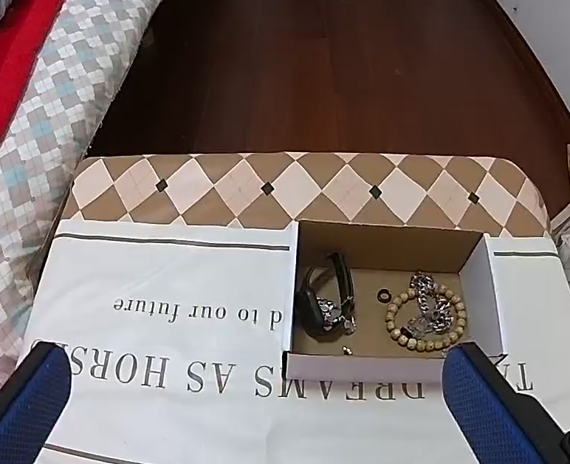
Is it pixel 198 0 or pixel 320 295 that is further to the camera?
pixel 198 0

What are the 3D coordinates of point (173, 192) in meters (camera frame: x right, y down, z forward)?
(-0.125, -0.044, 0.500)

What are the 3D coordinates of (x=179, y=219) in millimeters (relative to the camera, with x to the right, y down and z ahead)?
(-113, -13, 480)

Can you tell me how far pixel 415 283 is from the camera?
43.3 centimetres

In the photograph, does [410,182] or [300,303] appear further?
[410,182]

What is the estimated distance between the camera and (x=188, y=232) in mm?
470

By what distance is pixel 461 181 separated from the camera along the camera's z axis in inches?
20.38

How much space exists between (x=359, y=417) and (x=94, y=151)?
3.454ft

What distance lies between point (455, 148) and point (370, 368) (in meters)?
0.99

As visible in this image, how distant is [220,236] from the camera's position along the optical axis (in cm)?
46.8

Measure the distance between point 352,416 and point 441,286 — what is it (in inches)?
6.08

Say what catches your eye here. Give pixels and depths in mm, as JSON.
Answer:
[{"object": "cardboard box", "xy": [388, 366], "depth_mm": 340}]

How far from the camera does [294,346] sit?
0.40 metres

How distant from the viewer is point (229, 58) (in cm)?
139.6

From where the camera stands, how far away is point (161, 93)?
1291 mm

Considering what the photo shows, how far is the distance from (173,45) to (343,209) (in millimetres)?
1222

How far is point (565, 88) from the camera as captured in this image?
1.19 metres

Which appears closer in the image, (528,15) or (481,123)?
(481,123)
